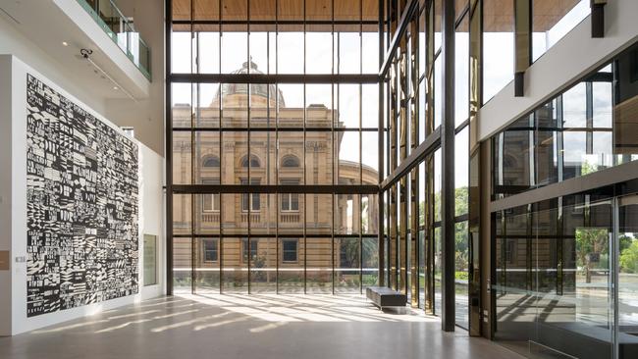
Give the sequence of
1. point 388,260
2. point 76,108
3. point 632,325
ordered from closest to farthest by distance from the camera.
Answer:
1. point 632,325
2. point 76,108
3. point 388,260

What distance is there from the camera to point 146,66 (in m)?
20.8

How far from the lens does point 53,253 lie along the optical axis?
41.4 feet

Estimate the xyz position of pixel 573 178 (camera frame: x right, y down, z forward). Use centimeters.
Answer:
(296, -2, 717)

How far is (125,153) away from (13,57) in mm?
6565

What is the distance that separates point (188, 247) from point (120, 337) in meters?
10.5

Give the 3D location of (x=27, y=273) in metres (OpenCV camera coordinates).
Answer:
(-5.46, 1.76, 11.55)

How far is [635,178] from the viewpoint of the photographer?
570 centimetres

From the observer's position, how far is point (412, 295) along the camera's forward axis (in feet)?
51.8

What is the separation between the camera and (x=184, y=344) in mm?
9930

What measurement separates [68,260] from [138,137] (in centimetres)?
829

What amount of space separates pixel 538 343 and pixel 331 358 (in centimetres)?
281

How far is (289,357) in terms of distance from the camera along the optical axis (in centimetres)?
881

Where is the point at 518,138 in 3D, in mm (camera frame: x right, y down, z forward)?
(2971, -606, 9164)

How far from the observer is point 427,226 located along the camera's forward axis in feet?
46.1

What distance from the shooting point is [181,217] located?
69.8ft

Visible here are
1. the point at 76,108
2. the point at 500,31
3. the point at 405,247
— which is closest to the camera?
the point at 500,31

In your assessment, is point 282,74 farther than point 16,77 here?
Yes

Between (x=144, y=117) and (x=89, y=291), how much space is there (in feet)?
26.5

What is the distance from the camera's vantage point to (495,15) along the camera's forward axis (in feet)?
32.7

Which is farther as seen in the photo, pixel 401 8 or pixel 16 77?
pixel 401 8

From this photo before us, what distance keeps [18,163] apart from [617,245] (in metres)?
9.98

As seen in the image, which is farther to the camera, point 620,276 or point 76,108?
point 76,108
